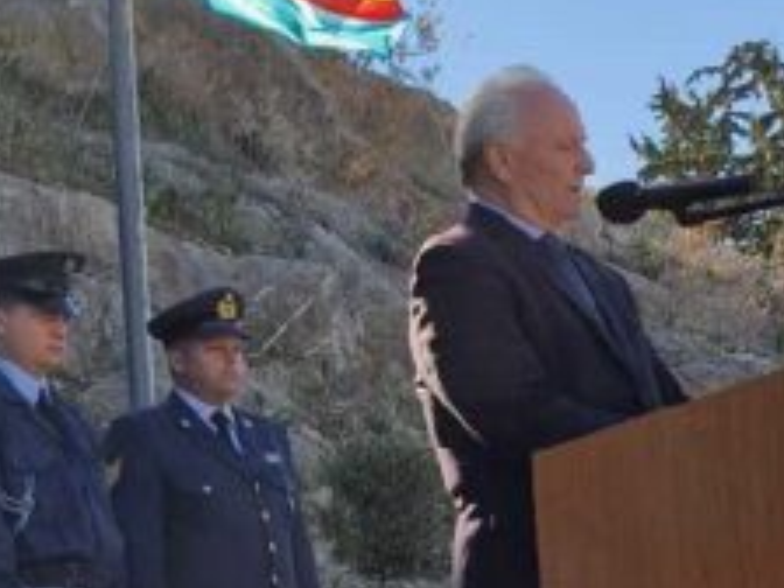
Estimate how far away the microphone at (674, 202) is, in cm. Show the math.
Opposite edges: (595, 202), (751, 197)
Physical size across the view ≈ 25.3 cm
Apparent size = sqrt((751 - 595)^2 + (202 - 197)^2) = 156 px
Focal length ≈ 2350 px
Depth = focal length * physical size / apparent size = 2350 * 25.3 / 156 = 381.1 cm
